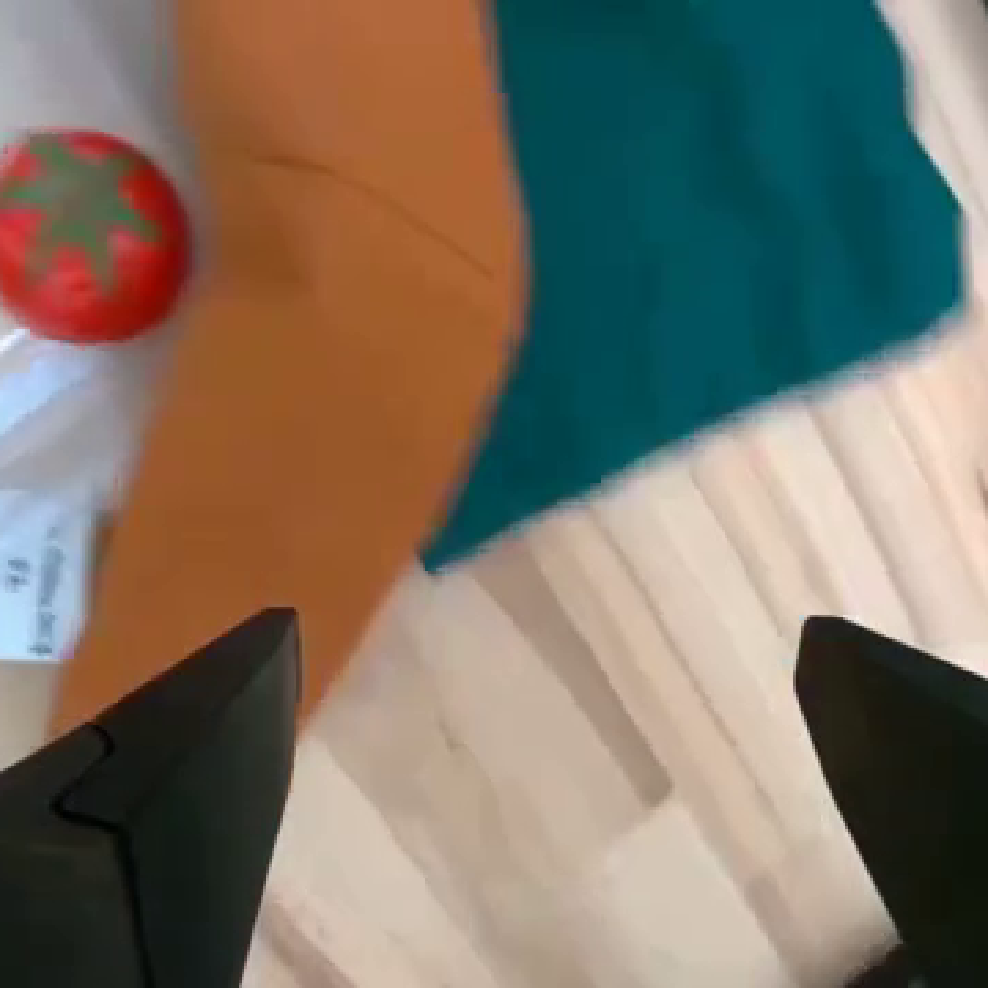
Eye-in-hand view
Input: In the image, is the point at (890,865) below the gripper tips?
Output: yes
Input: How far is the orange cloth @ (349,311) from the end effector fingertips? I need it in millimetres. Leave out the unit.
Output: 114
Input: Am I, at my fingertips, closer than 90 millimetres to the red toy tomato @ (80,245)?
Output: no
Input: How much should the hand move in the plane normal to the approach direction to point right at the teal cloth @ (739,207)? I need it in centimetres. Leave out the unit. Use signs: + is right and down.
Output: (8.5, -4.4)
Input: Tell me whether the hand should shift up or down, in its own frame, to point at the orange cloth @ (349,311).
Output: up
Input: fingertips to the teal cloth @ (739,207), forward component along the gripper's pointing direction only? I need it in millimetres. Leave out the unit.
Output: 225
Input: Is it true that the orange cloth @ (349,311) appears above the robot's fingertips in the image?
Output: yes
